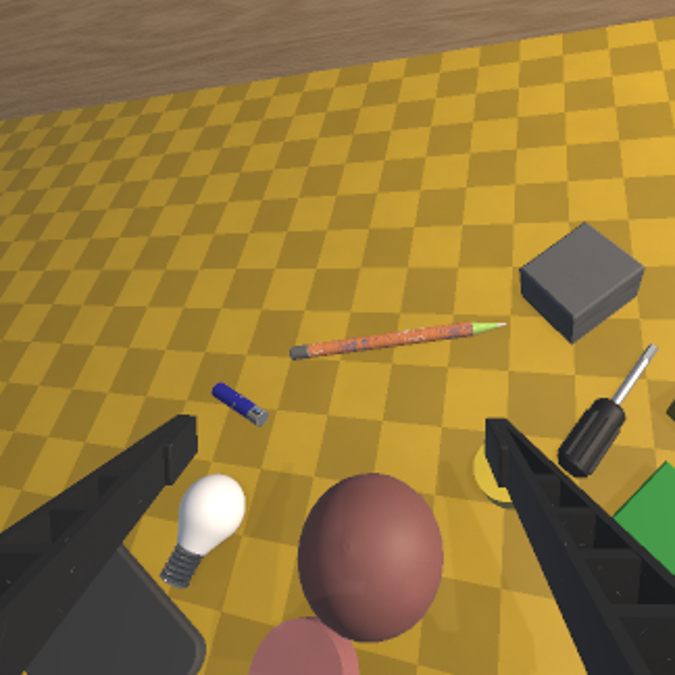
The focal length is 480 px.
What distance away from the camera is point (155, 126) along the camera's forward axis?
1.757ft

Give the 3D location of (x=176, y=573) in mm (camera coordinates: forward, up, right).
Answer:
(281, -119, -81)

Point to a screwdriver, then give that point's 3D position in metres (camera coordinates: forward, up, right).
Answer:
(598, 426), at (0.235, -0.042, 0.131)

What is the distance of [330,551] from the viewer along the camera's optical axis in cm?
21.2

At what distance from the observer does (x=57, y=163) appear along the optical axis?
0.570m

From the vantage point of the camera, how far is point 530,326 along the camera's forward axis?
0.934 ft

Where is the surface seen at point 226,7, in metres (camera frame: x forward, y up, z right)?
(0.522, 0.387, -0.128)

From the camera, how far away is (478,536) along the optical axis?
0.831 feet

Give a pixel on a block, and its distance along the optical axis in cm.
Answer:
[671, 519], 20.5 cm

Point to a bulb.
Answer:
(203, 526)

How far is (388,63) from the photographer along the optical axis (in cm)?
44.2

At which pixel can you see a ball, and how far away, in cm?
(369, 557), 20.6 cm

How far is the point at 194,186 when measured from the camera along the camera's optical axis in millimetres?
461

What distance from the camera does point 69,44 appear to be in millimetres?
630

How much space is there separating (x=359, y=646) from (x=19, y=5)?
0.777 metres

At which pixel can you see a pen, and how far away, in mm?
[390, 340], 306 mm
